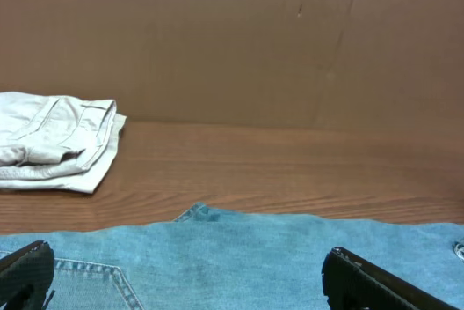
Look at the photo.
**Which edge of the photo, left or right, is the off-white cloth at (26, 141) farther from?**
Right

**To tow the off-white cloth at (26, 141) closer to the centre of the photo, which side of it should the rope be tied to, right or left?**
Right

